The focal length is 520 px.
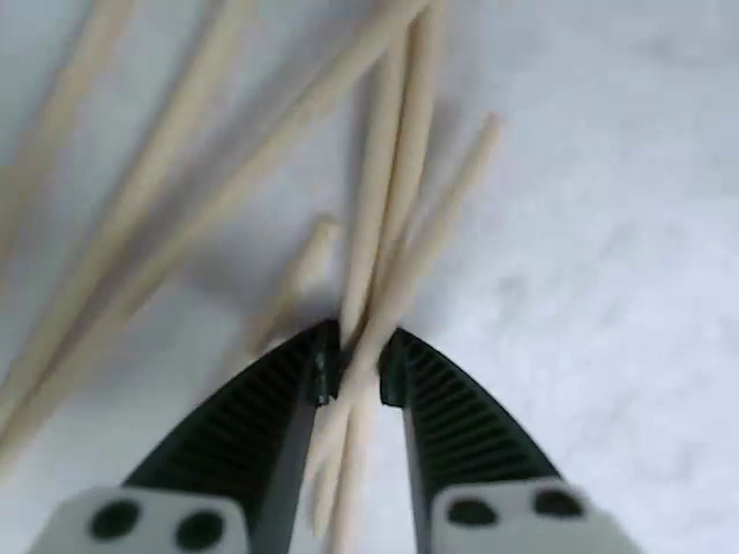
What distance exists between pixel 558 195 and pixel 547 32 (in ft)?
0.122

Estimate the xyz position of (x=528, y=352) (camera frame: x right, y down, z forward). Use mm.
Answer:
(42, 21, 147)

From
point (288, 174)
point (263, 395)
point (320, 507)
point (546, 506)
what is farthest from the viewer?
point (320, 507)

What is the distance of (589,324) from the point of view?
0.142m

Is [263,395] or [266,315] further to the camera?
[266,315]

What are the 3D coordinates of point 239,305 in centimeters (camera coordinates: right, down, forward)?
(-3.9, 0.8, 14.3)

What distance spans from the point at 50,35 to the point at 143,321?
0.072 m

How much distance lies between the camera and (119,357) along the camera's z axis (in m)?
0.148

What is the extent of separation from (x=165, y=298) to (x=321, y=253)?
0.044 meters

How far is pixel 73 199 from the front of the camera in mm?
131

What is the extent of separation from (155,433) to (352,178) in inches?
3.89

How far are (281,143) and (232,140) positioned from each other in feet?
0.044

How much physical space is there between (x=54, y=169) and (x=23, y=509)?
11.5 centimetres

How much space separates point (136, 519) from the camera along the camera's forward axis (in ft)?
0.237

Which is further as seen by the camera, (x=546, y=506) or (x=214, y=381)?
(x=214, y=381)

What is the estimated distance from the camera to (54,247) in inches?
5.38

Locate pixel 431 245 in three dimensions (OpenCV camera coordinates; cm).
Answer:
(1.3, -0.8, 13.3)

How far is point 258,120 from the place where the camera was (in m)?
0.125

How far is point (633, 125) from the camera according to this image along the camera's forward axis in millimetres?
122

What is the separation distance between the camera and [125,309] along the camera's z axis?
13.7cm

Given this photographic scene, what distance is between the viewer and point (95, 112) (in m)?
0.122

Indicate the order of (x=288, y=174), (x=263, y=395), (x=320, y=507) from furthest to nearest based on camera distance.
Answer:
(x=320, y=507) > (x=288, y=174) > (x=263, y=395)

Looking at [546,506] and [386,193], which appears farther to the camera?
[386,193]
